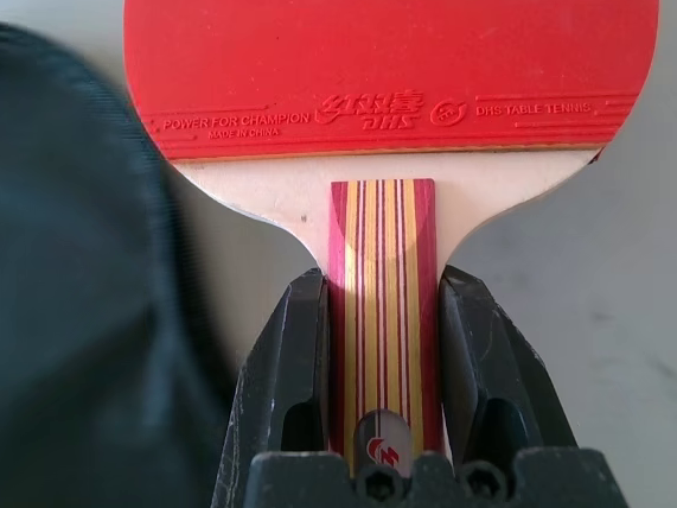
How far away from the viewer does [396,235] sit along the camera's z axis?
10.6 centimetres

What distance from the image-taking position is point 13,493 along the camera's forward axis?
0.480 feet

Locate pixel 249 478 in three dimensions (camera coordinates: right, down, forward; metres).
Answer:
(-0.012, 0.030, 0.061)

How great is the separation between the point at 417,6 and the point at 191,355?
0.119m

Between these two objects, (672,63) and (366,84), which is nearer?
(366,84)

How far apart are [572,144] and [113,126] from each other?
0.156 meters

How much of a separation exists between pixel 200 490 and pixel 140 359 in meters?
0.045

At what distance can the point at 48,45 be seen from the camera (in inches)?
7.45

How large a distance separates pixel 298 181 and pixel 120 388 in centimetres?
9.1

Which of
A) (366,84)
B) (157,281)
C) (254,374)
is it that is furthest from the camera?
(157,281)

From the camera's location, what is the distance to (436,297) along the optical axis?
0.351 feet

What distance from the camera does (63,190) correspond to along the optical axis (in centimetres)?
17.3

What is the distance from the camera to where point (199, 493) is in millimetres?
133

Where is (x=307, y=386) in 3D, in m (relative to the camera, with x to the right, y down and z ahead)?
(-0.005, 0.022, 0.078)

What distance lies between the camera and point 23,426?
151mm

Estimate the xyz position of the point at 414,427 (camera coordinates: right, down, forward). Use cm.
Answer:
(1.6, 3.7, 10.0)

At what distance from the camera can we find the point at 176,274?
0.159 m

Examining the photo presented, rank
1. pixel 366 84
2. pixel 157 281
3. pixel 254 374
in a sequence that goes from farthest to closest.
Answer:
1. pixel 157 281
2. pixel 366 84
3. pixel 254 374

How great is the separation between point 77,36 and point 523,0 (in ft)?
0.625

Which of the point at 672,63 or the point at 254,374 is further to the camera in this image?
the point at 672,63

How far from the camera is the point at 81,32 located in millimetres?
207

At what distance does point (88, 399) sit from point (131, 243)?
5.2 cm
